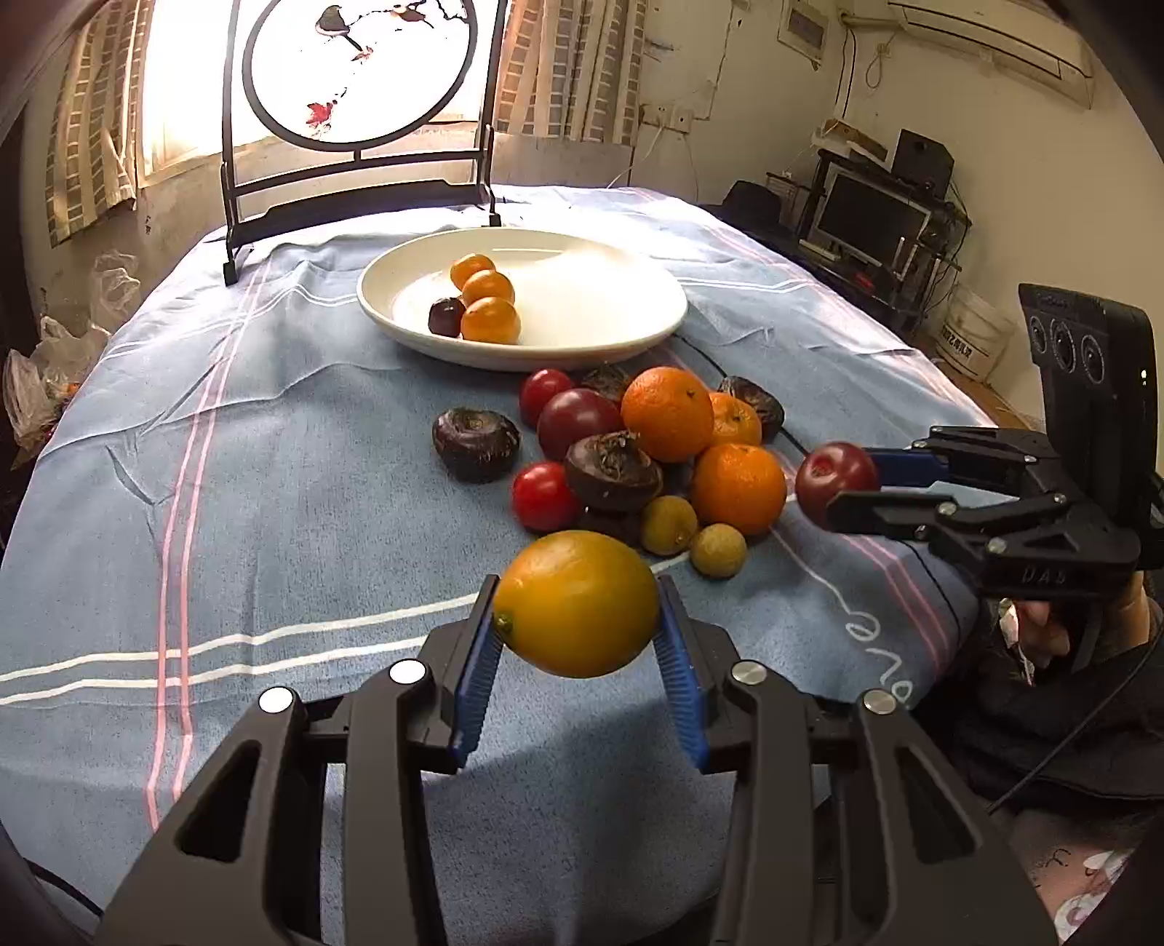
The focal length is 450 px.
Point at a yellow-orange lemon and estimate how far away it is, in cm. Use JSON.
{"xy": [577, 602], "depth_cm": 9.3}
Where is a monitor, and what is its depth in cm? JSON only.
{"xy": [866, 212], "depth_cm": 114.2}
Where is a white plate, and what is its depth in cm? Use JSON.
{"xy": [604, 306], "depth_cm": 35.2}
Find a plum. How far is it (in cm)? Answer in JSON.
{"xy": [835, 475], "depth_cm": 15.8}
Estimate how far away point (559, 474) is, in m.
0.182
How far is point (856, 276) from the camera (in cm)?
97.9
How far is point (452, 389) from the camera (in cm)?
25.5
